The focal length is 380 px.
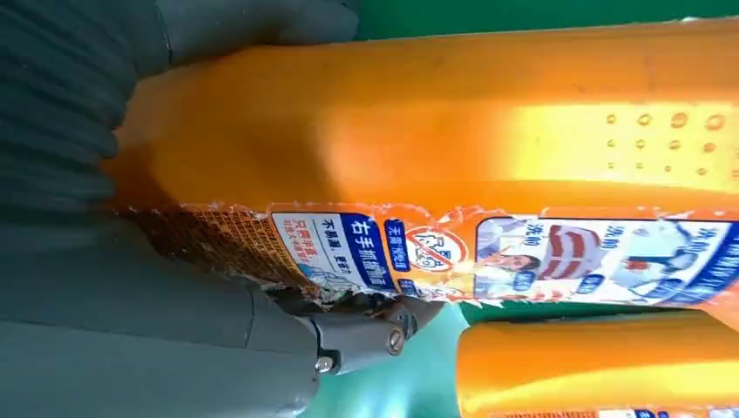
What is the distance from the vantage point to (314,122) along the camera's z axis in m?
0.09

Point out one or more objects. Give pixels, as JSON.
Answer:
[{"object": "bottle", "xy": [435, 147]}]
